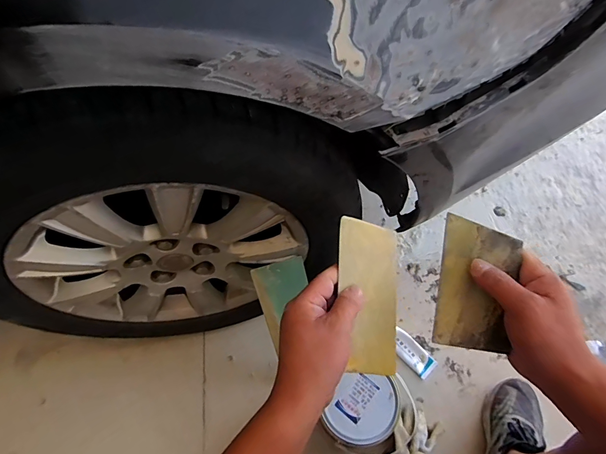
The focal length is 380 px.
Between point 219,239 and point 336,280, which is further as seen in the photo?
point 219,239

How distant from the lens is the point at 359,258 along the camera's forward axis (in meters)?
0.416

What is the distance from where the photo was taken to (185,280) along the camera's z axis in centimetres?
72.7

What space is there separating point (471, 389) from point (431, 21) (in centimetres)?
78.5

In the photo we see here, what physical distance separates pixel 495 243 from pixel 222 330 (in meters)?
0.702

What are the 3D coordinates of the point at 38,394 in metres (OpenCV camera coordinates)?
(-0.607, 0.386, 0.861)

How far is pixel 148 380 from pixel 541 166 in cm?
127.5

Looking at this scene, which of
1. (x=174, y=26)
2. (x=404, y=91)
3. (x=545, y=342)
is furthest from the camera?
(x=404, y=91)

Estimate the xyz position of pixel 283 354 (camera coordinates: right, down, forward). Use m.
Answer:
(-0.018, 0.117, 0.345)

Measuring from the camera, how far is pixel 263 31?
0.923 ft

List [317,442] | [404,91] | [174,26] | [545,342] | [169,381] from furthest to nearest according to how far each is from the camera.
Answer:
[169,381] → [317,442] → [404,91] → [545,342] → [174,26]

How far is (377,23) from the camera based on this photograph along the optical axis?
0.311 m

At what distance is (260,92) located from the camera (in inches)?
12.74

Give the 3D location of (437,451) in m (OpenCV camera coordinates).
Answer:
(0.279, 0.465, 0.775)

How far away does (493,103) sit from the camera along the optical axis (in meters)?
0.416

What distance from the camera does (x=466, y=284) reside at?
0.385 meters

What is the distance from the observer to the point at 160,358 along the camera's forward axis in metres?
0.893

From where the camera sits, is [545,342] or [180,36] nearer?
[180,36]

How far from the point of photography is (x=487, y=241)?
1.241 feet

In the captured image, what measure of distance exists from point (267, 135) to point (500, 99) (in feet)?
0.872

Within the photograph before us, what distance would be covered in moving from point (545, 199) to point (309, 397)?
108.8cm

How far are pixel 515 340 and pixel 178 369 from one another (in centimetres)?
76.3

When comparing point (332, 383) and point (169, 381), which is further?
point (169, 381)
